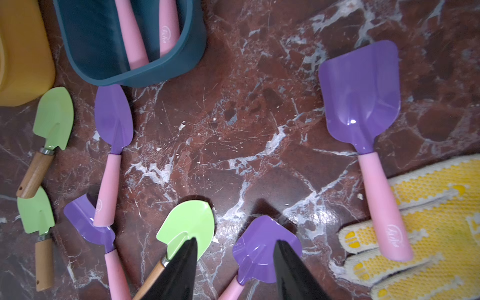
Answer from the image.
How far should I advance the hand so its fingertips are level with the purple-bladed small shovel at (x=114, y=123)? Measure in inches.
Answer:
7.6in
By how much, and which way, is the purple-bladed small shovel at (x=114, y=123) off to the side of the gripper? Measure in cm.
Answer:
19.2cm to the left
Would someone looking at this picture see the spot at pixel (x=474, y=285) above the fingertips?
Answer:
no
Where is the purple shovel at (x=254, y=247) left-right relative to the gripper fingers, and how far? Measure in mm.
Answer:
25mm to the right
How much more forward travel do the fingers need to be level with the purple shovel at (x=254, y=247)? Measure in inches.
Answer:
3.3in
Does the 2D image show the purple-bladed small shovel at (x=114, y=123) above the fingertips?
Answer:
yes
